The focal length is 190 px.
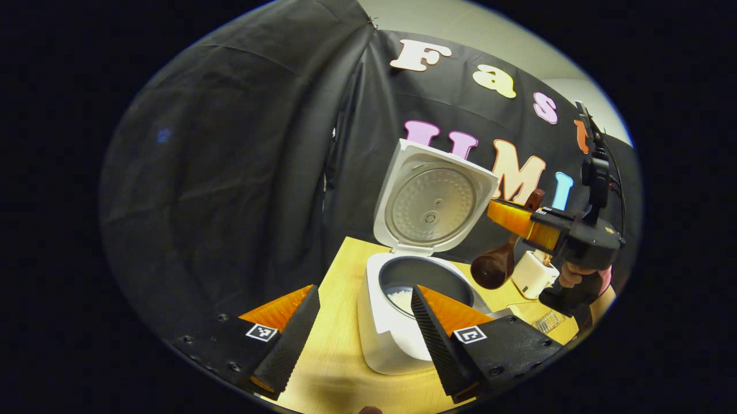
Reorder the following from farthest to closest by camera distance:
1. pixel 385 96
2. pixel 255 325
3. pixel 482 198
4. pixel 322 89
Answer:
pixel 385 96 → pixel 322 89 → pixel 482 198 → pixel 255 325

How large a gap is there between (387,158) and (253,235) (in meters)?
0.587

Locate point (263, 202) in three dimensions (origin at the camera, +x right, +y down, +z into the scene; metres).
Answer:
(-0.312, -0.027, 0.483)

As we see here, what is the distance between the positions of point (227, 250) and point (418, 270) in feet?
1.621

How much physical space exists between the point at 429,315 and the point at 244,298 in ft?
2.194

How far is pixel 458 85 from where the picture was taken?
0.545 metres

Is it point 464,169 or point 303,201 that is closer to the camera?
point 464,169

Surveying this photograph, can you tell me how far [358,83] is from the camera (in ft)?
1.901

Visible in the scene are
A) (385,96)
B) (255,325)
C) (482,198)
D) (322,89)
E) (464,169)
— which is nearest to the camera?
(255,325)

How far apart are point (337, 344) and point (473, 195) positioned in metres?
0.417

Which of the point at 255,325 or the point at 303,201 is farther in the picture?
the point at 303,201

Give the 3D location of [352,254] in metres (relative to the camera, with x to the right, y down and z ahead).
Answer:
(-0.054, 0.163, 0.585)

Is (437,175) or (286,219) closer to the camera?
(437,175)

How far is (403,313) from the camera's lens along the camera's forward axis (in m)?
0.220

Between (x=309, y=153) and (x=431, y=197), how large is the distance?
0.457 metres

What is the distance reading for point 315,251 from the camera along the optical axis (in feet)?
2.638

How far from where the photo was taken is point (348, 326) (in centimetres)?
30.0

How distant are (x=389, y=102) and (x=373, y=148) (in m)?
0.257

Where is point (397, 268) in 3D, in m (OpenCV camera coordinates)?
(0.059, 0.135, 0.360)

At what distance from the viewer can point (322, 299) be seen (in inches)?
14.16

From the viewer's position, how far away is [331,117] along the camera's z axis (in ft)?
1.943

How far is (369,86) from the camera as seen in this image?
601 millimetres

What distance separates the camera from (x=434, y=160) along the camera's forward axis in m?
0.278
